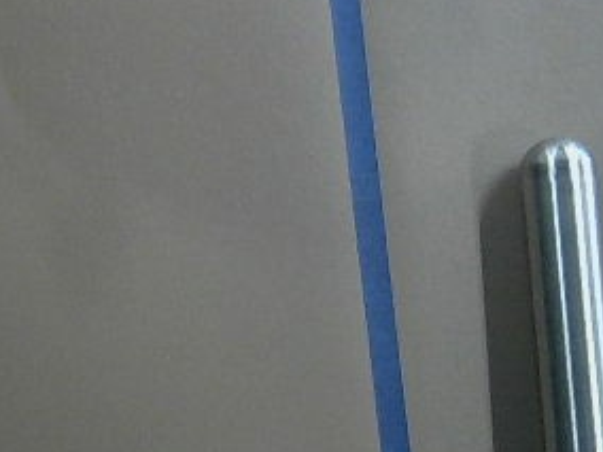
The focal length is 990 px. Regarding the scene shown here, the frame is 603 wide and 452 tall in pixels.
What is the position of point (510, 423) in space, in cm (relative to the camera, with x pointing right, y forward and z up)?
(7.0, 33.1, -6.7)

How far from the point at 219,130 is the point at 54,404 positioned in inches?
4.15

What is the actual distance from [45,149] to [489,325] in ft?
0.52

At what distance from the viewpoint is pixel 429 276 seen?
0.33m

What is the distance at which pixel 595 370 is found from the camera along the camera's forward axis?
0.32 m

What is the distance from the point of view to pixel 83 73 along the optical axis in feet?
1.06

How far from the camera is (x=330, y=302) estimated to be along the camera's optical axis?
328mm

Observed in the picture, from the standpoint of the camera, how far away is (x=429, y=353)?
0.33m

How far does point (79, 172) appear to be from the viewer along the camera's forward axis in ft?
1.06

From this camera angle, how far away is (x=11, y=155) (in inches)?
12.66

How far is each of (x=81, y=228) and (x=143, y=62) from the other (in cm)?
5.8

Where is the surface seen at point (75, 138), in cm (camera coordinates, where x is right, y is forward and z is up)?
(-7.4, 32.3, 2.8)

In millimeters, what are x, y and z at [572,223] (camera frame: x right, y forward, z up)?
(86, 316, 1)

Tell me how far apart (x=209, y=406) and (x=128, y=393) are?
27 millimetres

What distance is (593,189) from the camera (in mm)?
318

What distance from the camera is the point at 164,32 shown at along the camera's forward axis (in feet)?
1.06

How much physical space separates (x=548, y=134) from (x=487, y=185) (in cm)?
2.7

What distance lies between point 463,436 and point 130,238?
12.9 cm
